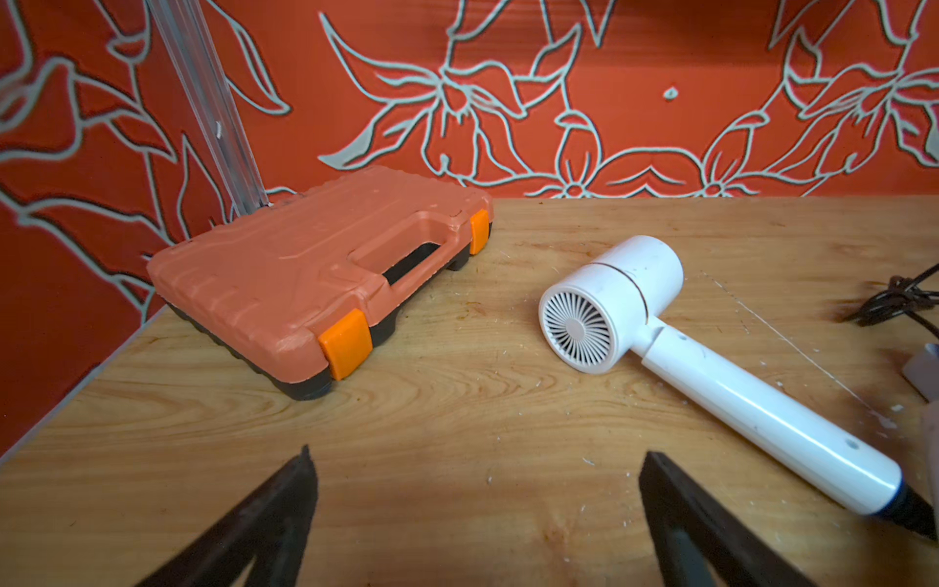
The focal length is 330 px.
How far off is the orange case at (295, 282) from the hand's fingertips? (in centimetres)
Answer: 18.9
